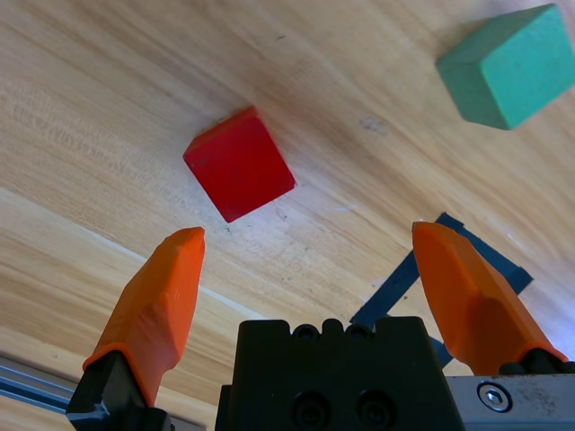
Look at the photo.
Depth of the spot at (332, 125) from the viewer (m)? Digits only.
0.204
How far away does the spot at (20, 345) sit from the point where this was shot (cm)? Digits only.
23.4
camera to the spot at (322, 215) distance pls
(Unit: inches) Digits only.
8.8
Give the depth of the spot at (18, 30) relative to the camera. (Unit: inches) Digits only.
6.6
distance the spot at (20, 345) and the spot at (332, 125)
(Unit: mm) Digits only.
250
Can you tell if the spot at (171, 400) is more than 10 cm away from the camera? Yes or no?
yes
